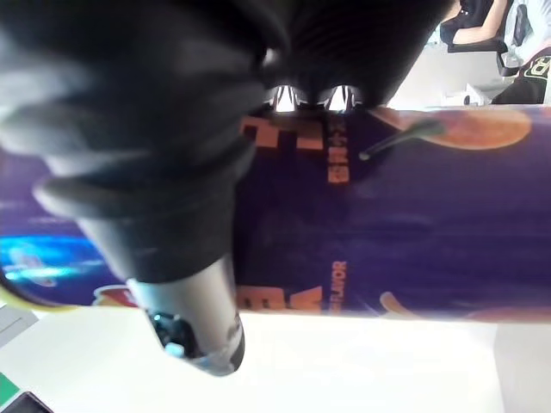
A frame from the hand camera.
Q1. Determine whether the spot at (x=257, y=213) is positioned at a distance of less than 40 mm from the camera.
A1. no

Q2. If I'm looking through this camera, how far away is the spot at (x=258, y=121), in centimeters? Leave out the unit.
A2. 8.2

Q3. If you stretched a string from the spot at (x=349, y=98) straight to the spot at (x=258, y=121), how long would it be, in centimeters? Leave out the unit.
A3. 3.3

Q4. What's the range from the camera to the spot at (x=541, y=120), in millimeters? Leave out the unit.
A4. 77

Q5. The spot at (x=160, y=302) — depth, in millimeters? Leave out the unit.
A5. 68

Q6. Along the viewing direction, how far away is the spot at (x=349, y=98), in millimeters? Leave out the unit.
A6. 88

